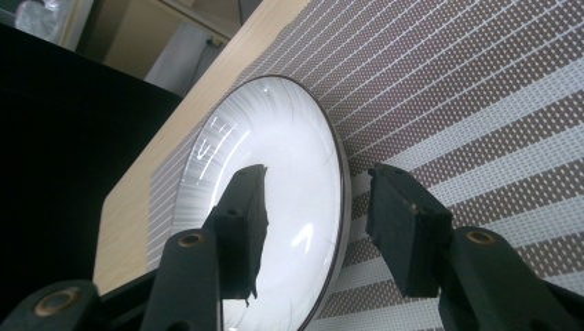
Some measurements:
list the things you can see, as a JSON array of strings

["plate", "striped woven placemat", "light wooden table", "gripper fingers"]

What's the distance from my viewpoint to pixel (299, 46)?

approx. 9.4 inches

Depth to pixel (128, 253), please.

approx. 17.0 inches

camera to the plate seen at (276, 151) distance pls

approx. 8.8 inches

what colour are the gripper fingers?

dark grey or black

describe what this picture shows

A gripper's two fingers straddle the rim of a white plate with a dark edge, which sits on a striped woven placemat on a light wooden table.

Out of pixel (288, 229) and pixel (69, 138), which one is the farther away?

pixel (69, 138)

